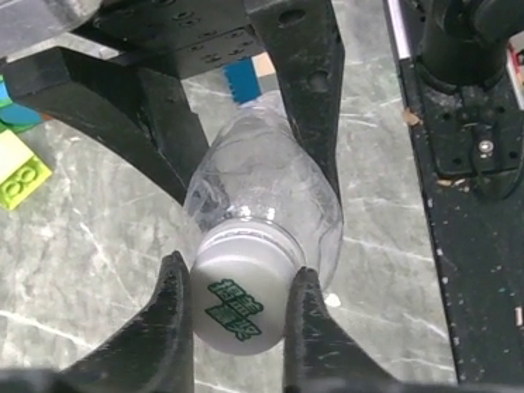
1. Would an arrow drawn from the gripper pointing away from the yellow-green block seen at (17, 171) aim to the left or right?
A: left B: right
B
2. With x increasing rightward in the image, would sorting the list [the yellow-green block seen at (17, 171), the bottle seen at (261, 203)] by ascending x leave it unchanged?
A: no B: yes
B
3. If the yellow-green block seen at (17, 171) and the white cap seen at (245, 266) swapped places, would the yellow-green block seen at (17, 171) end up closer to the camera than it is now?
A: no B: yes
B
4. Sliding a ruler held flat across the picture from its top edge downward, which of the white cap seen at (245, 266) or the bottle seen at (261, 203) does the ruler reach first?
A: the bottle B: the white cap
A
